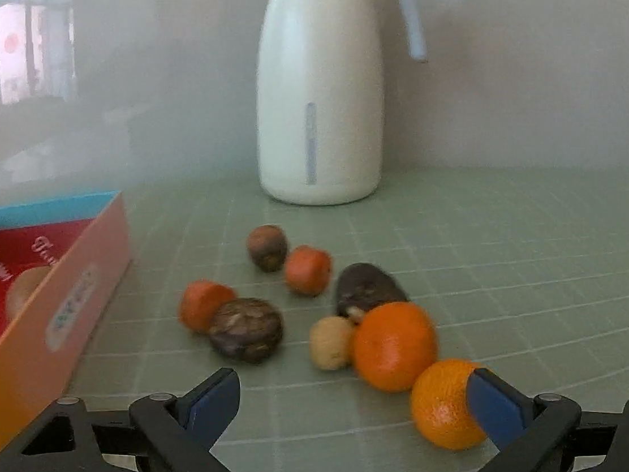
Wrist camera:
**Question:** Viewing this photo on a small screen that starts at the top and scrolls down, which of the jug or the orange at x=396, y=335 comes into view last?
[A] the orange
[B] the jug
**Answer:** A

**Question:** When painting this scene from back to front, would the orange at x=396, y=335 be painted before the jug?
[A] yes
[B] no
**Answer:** B

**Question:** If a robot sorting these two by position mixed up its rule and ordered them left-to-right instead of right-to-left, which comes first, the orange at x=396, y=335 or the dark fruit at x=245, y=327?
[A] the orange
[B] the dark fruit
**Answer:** B

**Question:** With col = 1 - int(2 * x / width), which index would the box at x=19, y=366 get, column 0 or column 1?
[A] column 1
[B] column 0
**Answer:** A

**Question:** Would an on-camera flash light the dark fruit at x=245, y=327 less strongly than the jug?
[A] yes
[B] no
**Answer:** B

